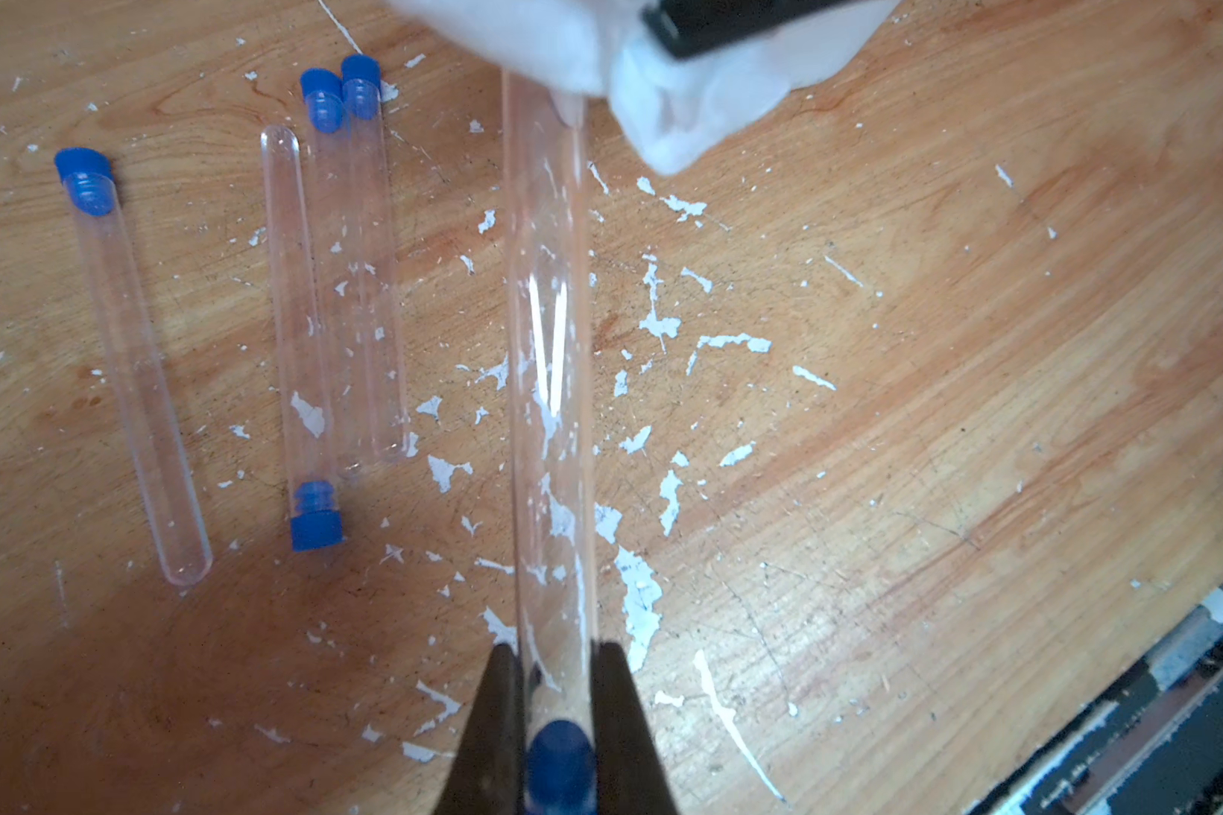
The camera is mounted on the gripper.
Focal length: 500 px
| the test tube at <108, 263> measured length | 16.2 centimetres. |
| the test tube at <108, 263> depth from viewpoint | 19.4 centimetres. |
